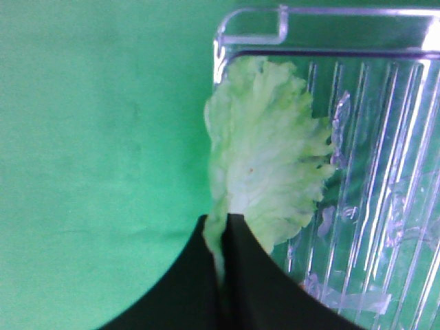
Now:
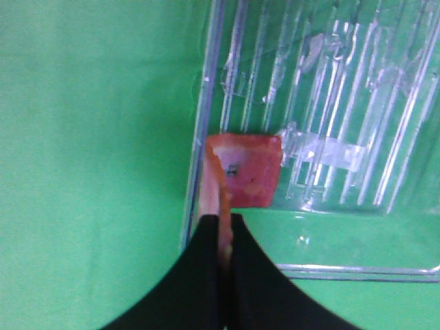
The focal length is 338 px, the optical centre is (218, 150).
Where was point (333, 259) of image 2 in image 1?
out of view
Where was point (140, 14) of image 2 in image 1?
[166, 202]
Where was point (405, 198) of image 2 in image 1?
out of view
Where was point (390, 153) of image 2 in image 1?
[420, 298]
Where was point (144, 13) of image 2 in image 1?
[169, 201]
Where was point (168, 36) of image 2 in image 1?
[190, 215]
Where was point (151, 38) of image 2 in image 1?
[177, 217]
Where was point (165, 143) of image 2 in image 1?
hidden
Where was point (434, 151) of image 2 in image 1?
out of view
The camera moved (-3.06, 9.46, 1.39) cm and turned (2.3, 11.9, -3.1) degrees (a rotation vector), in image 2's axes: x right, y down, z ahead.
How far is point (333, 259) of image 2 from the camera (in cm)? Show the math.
Match in image 1: out of view, so can't triangulate
Estimated depth: about 21.8 cm
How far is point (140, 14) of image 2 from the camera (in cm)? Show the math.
Match in image 1: (166, 202)
Lens distortion: small
Without the rotation = (166, 202) rotated by (-2.3, -11.9, 3.1) degrees = (87, 214)
Disparity in y = 214 - 14 = 200 px
Pixels from centre = 214 - 150 = 64 px
Depth = (focal length * move down - pixels from centre * move ahead) / disparity = (338 * 9.46 - 64 * 1.39) / 200 = (3197.48 - 88.96) / 200 = 3108.52 / 200 = 15.5 cm
